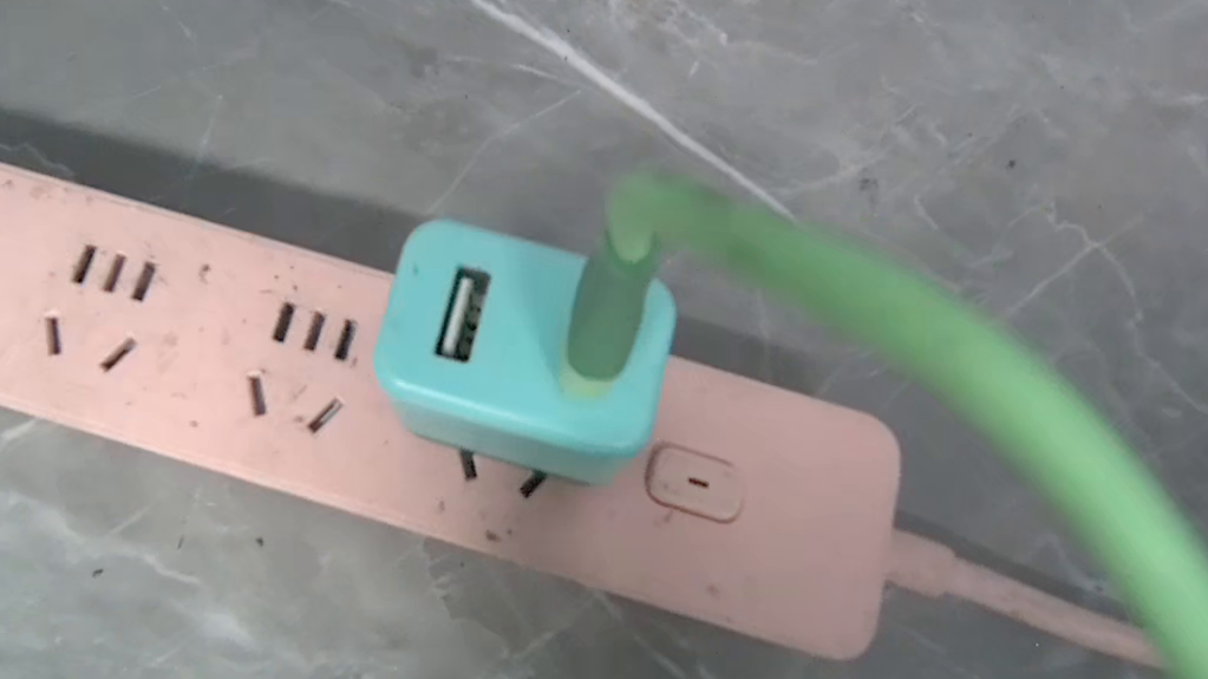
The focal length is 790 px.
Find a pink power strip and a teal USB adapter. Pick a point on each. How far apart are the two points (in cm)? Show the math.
Pink power strip: pixel (312, 390), depth ≈ 15.1 cm
Teal USB adapter: pixel (526, 351), depth ≈ 10.7 cm
Gap in the image plane ≈ 4.0 cm
Depth gap = 15.1 - 10.7 = 4.4 cm
Straight-line distance = sqrt(gap in the image plane^2 + depth gap^2) = sqrt(4.0^2 + 4.4^2) = 5.9 cm
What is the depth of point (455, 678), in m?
0.167
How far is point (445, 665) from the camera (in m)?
0.168
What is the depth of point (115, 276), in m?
0.158
